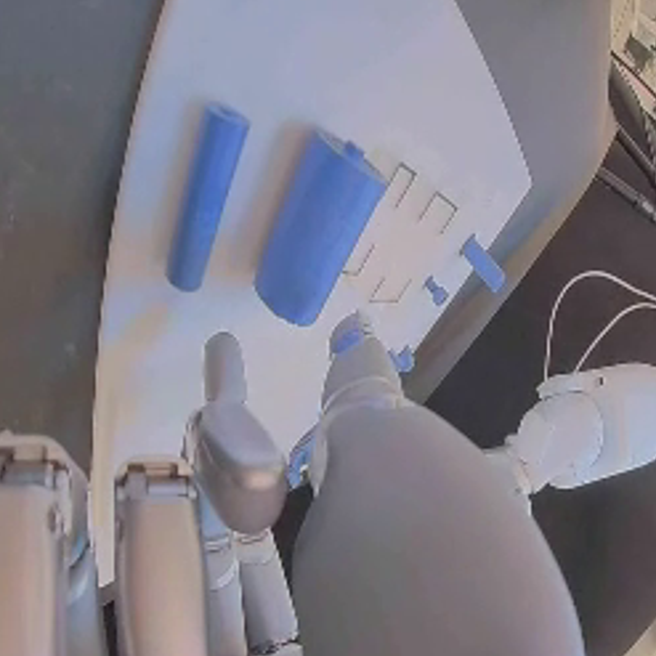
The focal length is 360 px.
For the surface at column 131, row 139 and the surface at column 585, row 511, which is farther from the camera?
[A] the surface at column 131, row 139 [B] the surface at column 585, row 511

B

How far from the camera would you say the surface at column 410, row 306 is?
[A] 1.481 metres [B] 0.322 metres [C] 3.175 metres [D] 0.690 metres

B

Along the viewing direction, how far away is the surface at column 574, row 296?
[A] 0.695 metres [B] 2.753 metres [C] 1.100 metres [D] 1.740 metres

A

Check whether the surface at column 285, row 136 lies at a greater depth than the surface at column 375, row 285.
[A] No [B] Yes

A

